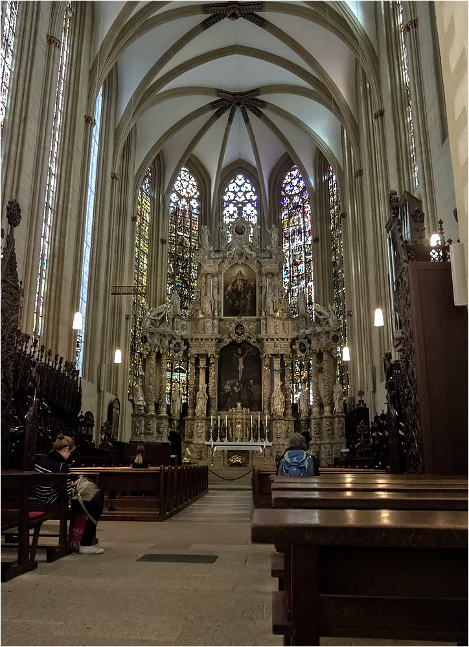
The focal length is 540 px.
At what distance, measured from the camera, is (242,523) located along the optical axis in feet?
27.5

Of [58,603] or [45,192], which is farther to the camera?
[45,192]

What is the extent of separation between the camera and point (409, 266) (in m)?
6.16

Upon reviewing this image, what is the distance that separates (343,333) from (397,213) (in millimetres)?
14970

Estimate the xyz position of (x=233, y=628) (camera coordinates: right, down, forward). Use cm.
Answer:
(-1, 168, 298)

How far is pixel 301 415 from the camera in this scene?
73.1 ft

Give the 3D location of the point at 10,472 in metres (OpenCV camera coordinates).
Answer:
(-2.07, 1.37, 4.98)

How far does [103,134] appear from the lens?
20.7 m

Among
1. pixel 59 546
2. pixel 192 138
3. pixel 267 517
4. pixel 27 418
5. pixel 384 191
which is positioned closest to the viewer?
pixel 267 517

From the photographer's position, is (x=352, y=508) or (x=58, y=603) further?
(x=58, y=603)

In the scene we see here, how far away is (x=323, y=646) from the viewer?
268cm

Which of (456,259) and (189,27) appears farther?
(189,27)

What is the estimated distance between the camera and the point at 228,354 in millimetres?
23406

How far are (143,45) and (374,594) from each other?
2310 centimetres

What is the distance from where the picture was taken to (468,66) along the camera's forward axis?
3.11m

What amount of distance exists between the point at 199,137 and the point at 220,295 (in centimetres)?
902

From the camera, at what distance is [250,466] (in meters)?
20.7

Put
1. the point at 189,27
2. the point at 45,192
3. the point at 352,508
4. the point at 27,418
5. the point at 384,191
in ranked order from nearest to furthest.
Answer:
the point at 352,508 < the point at 27,418 < the point at 45,192 < the point at 384,191 < the point at 189,27

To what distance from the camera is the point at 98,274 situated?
19672 mm

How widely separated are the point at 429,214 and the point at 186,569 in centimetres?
962

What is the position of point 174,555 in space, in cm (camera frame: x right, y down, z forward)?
(-58, 226, 528)

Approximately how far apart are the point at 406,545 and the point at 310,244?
26342 mm

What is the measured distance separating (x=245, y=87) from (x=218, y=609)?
25654 mm
